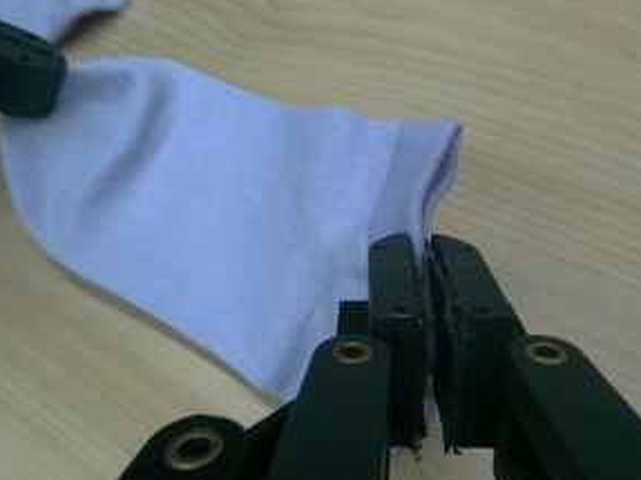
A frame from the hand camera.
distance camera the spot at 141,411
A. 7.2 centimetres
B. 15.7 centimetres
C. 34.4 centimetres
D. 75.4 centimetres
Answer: B.
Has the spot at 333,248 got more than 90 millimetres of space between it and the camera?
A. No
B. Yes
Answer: B.
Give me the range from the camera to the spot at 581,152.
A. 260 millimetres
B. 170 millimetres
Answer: B.
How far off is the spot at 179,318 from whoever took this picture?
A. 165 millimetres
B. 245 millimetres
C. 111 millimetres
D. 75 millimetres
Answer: A.
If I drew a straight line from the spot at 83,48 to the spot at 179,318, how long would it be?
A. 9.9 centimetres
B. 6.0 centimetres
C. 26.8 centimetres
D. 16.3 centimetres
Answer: D.
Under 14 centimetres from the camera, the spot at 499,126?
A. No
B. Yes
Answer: A.
